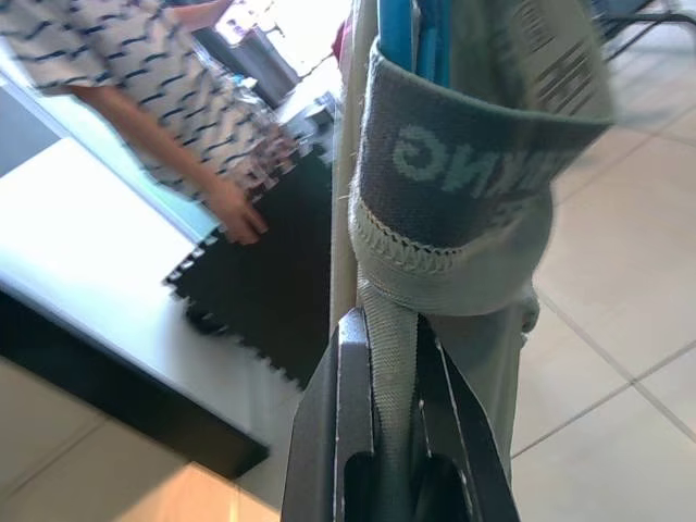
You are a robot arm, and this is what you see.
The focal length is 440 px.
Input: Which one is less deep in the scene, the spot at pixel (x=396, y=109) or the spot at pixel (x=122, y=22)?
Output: The spot at pixel (x=396, y=109).
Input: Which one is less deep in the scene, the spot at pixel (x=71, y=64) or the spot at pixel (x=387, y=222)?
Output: The spot at pixel (x=387, y=222).
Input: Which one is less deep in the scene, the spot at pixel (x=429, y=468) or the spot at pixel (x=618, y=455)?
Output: The spot at pixel (x=429, y=468).
